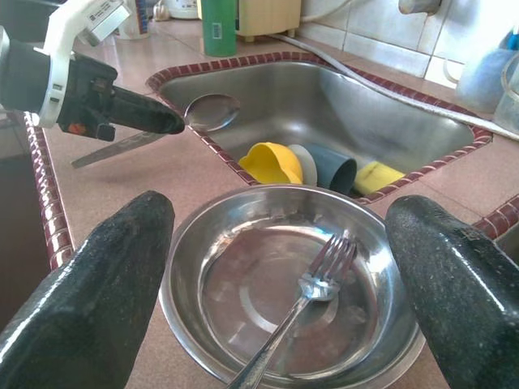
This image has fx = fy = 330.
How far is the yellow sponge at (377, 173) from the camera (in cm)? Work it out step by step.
Actual size ~ 6.5 cm
Endpoints: (354, 185), (391, 167)
Size in pixels = sqrt((391 - 354)**2 + (185 - 167)**2) = 41 px
Depth = focal length * actual size / size in pixels = 330 * 6.5 / 41 = 52.3 cm
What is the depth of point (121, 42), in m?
0.659
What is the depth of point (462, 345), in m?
0.065
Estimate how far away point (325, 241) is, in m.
0.226
